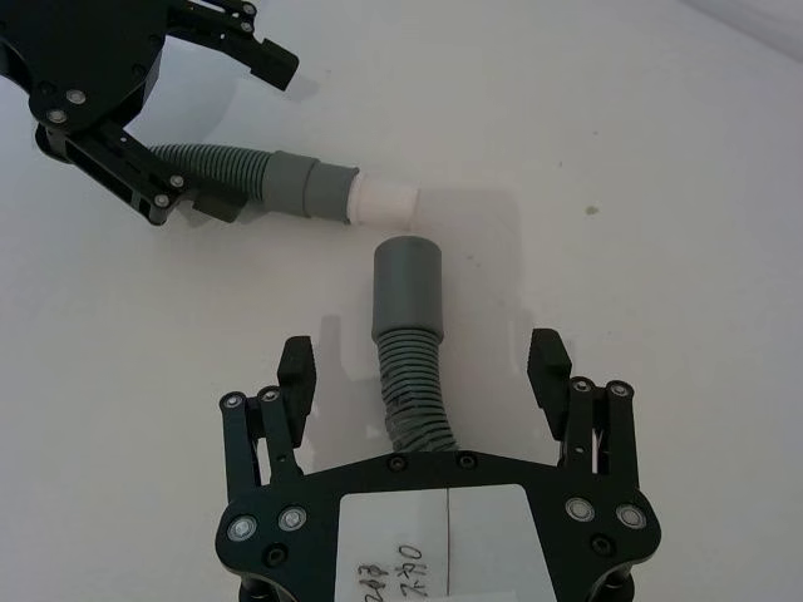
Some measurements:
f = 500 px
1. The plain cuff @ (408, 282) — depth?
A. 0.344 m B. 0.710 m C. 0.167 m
C. 0.167 m
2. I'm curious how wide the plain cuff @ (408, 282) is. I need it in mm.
24 mm
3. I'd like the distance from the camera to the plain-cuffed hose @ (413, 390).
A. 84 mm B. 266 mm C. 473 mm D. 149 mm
D. 149 mm
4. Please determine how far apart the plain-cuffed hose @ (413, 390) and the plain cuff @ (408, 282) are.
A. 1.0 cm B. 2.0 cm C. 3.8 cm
C. 3.8 cm
